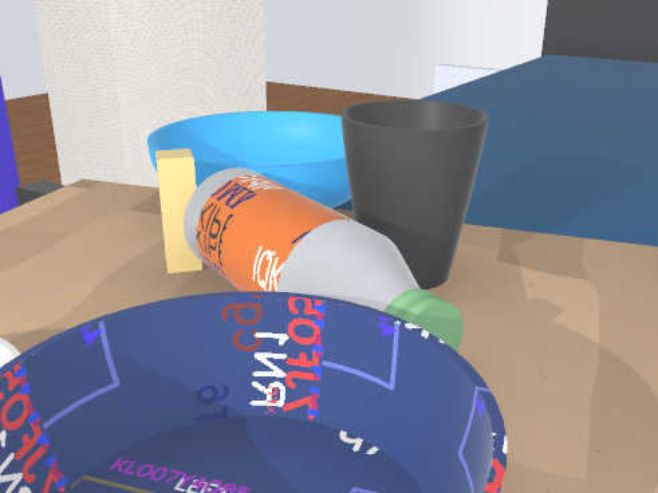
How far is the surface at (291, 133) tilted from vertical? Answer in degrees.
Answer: 20
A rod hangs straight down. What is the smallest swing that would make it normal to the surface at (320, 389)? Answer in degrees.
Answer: 75
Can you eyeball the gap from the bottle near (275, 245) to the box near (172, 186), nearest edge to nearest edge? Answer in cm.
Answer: 0.3
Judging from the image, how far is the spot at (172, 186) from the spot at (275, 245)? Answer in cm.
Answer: 8.6
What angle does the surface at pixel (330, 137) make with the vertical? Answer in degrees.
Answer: 20
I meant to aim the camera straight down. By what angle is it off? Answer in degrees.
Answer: 68
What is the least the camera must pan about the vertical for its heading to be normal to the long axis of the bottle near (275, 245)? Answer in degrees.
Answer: 56
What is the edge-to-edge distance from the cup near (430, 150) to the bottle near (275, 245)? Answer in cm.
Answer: 1.6
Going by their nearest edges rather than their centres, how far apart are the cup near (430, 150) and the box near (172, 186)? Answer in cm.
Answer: 7.2
